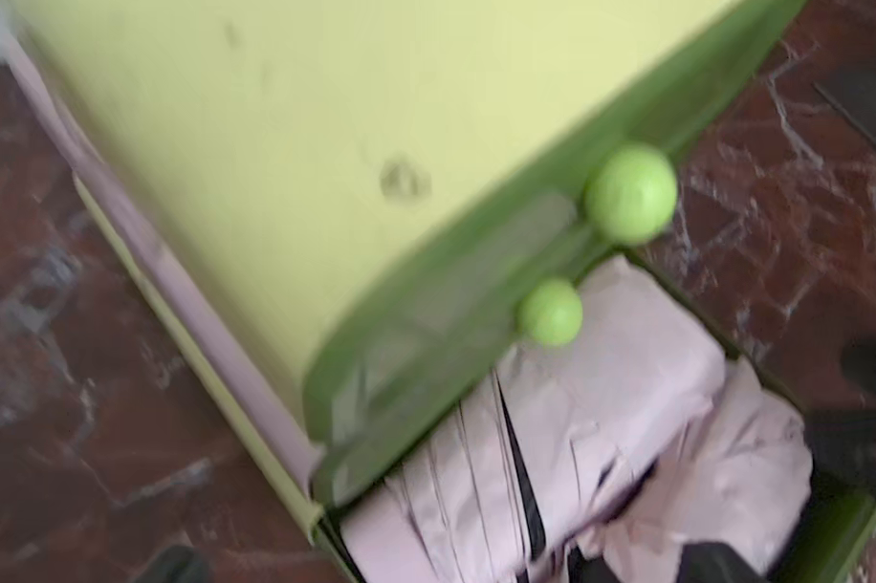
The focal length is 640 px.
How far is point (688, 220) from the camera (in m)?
0.413
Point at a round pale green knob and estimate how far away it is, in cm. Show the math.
Location: (633, 186)
Endpoints: (601, 233), (666, 156)
Size in pixels = sqrt((666 - 601)^2 + (233 - 156)^2) = 101 px
Actual size ≈ 2.5 cm
Distance from the camera = focal length * actual size / size in pixels = 640 * 2.5 / 101 = 15.8 cm
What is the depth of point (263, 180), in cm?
12.3
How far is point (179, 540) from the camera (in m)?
0.282
